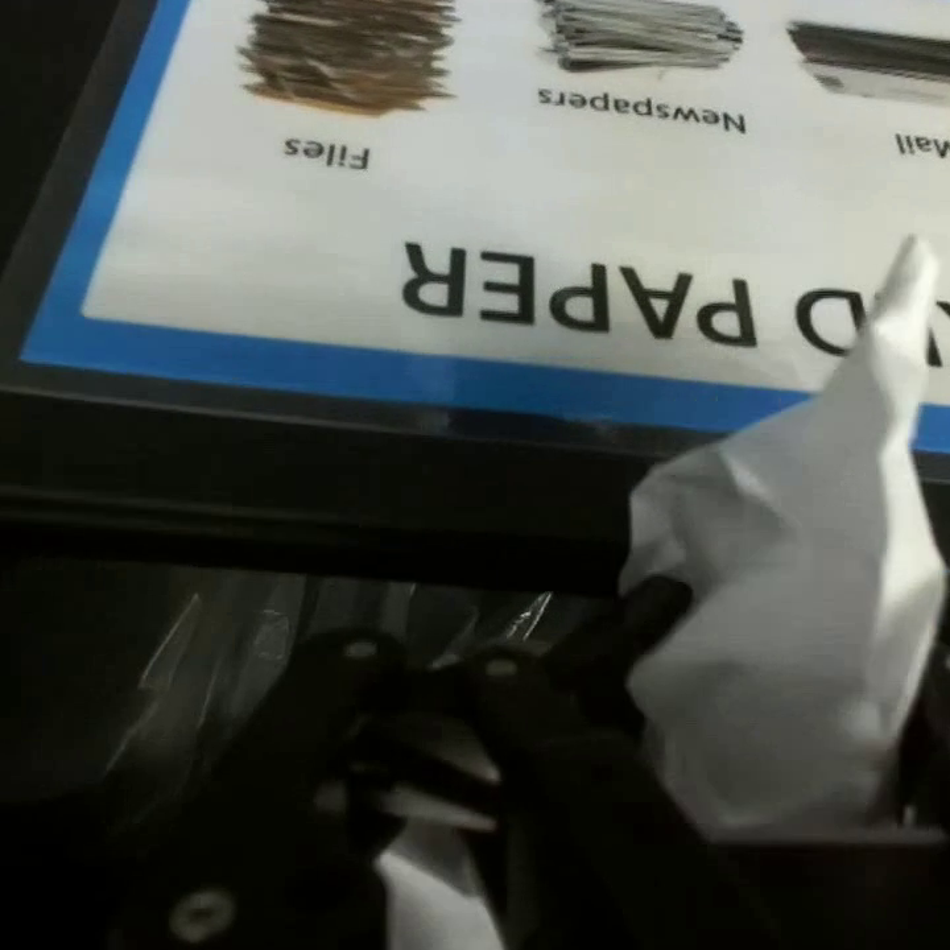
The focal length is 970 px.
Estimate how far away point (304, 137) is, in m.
0.194
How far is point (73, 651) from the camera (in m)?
0.318
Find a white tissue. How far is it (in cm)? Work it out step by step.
Position in the image: (779, 516)
Opposite edges: (633, 542), (932, 535)
Span in pixels = sqrt((932 - 633)^2 + (542 - 535)^2) = 299 px
True span: about 4.3 cm
Distance from the camera = focal length * true span / span in pixels = 970 * 4.3 / 299 = 13.9 cm
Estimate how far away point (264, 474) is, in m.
0.152
